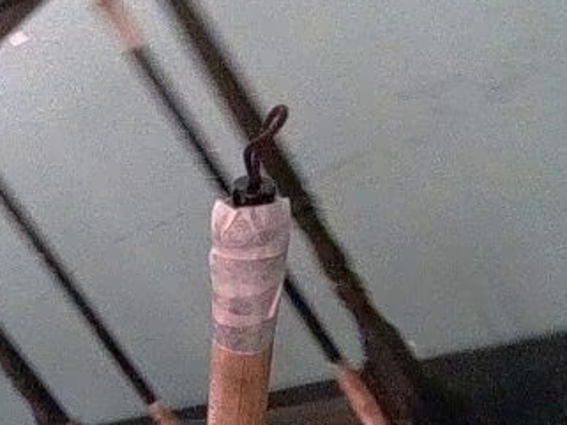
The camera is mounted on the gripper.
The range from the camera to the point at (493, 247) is 466 millimeters.
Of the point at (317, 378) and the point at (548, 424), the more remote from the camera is the point at (317, 378).
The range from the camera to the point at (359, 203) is 486 millimeters.
